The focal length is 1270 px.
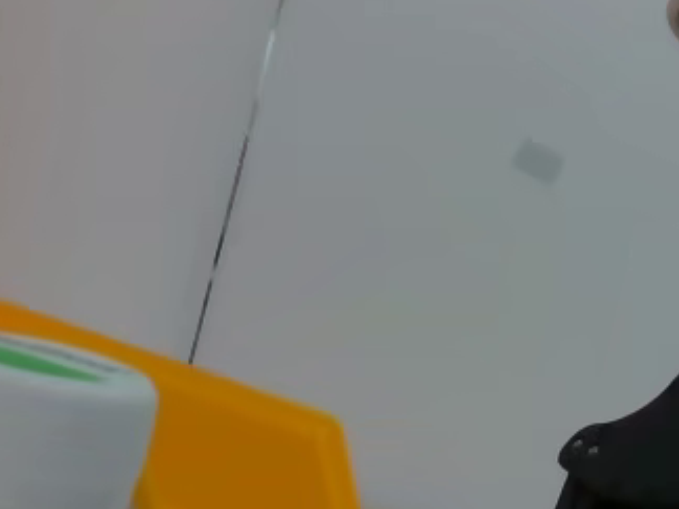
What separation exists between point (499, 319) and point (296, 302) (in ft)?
0.45

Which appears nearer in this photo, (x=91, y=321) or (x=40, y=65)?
(x=40, y=65)

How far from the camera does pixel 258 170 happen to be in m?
0.85

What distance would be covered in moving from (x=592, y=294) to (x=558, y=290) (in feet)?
0.07

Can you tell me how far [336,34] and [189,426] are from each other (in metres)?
0.39

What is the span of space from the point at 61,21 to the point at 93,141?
7.5 cm

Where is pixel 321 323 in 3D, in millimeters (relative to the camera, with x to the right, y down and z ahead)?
(-12, 46, 844)

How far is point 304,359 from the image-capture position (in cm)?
84.8

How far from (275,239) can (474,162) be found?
0.14 meters

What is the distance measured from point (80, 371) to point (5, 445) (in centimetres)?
1.4

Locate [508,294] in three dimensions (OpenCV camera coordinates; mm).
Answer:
(108, 25, 812)

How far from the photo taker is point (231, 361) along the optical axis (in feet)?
2.83

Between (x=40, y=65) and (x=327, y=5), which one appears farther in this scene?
(x=327, y=5)

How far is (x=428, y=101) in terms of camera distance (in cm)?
82.3

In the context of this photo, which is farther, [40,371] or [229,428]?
[229,428]

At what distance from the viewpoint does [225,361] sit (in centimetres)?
86.3

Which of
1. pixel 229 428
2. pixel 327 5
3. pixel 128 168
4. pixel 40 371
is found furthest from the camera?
pixel 327 5

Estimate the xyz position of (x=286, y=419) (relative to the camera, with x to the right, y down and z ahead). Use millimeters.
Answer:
(-21, 65, 494)

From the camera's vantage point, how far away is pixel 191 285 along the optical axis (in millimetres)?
842

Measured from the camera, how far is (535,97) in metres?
0.81

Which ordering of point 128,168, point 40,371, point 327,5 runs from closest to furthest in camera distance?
1. point 40,371
2. point 128,168
3. point 327,5

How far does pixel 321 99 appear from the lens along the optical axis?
0.84m

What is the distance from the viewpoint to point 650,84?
789 millimetres
